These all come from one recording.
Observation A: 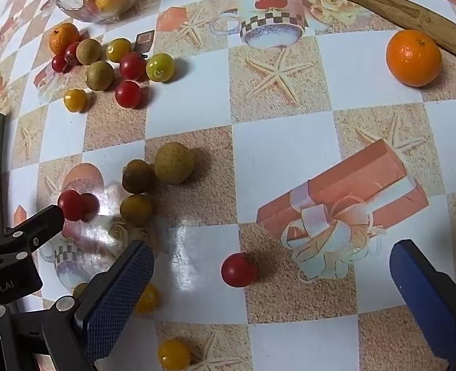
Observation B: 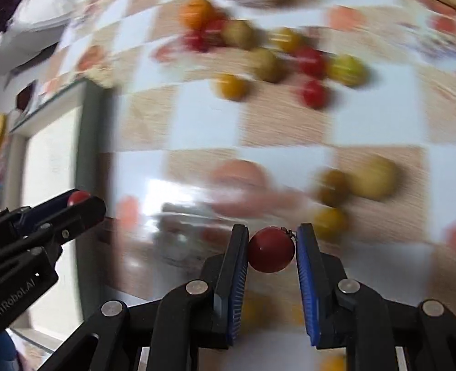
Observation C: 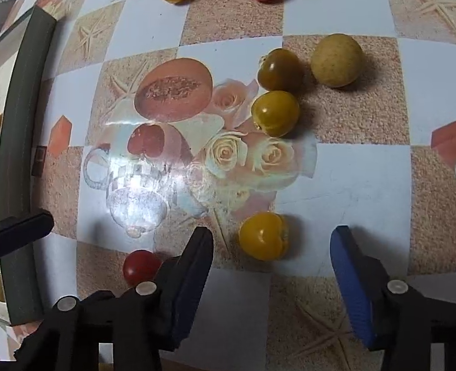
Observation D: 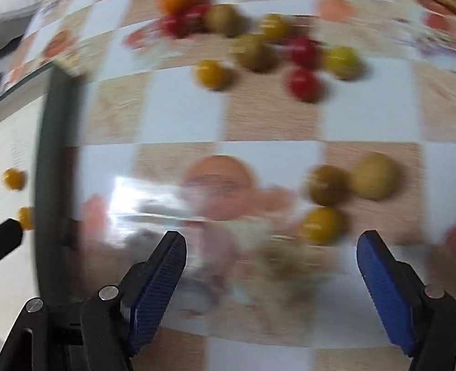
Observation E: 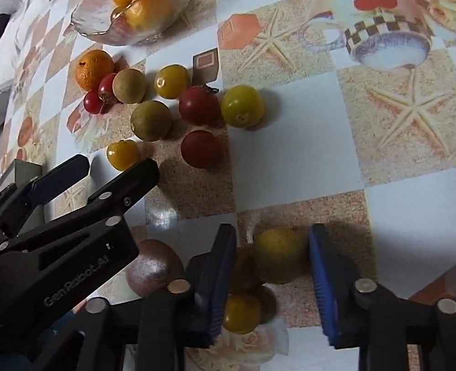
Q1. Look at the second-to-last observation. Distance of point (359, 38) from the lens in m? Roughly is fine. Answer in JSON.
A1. {"result_m": 0.17}

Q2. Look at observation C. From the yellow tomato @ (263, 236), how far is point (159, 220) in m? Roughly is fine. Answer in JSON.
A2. {"result_m": 0.06}

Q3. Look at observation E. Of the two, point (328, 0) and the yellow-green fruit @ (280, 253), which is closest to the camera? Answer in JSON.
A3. {"result": "yellow-green fruit @ (280, 253)"}

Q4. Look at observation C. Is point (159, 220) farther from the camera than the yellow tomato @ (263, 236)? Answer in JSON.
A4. {"result": true}

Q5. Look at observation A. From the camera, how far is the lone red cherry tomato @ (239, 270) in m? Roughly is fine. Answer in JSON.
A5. {"result_m": 0.15}

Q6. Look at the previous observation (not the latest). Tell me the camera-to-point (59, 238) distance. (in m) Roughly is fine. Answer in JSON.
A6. {"result_m": 0.21}

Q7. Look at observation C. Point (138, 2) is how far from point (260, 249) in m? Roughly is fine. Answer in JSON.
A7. {"result_m": 0.20}

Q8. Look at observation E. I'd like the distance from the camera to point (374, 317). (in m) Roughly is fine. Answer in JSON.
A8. {"result_m": 0.06}

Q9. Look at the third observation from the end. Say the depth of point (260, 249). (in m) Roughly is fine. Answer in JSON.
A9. {"result_m": 0.12}

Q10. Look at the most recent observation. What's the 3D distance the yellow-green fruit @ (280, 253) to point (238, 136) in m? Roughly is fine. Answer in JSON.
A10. {"result_m": 0.07}

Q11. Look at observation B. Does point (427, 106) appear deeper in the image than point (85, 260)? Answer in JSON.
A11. {"result": false}

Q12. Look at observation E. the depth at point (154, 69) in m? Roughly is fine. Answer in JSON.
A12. {"result_m": 0.19}

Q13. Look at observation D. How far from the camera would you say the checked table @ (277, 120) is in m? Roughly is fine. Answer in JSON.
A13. {"result_m": 0.17}

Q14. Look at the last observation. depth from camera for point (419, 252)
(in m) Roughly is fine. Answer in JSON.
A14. {"result_m": 0.10}

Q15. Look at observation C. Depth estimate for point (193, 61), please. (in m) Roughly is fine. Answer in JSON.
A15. {"result_m": 0.16}

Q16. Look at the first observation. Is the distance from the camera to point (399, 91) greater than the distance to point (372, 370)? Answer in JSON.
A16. {"result": true}

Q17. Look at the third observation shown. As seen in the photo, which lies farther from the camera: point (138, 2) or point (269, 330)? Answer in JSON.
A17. {"result": "point (138, 2)"}

